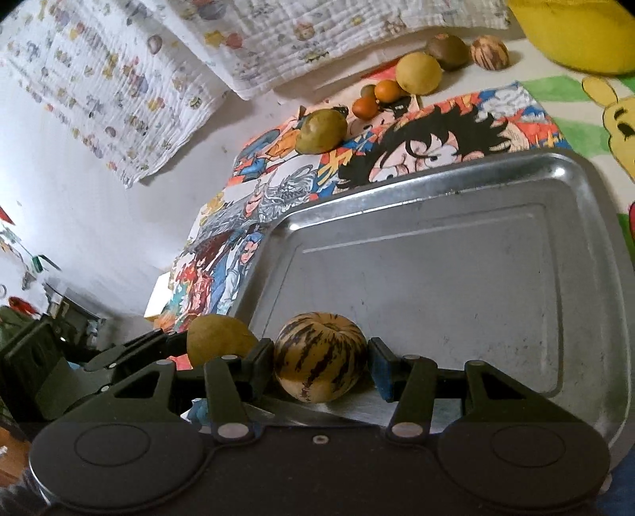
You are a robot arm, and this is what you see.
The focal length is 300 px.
Q1. how far between the point at <228, 26> and the point at <251, 281>
Answer in inches. Tell me briefly.
A1. They're about 14.7 inches apart.

Q2. Find the depth of the point at <413, 490>. Answer in inches. Tell me briefly.
A2. Roughly 1.5 inches from the viewpoint.

Q3. How far is the point at <404, 96> away from the point at <222, 303> (inches)? Tell me briefly.
A3. Somewhere around 13.8 inches.

Q4. Who's farther from the camera here, the point at <251, 281> or the point at <404, 96>? Tell me briefly.
A4. That would be the point at <404, 96>.

Q5. Say which is more distant from the camera: the point at <228, 26> or the point at <129, 127>. Tell me briefly.
A5. The farther one is the point at <129, 127>.

Q6. How far off is the point at <222, 303> from whoever took this picture (inches)? Tell me briefly.
A6. Its depth is about 12.7 inches.

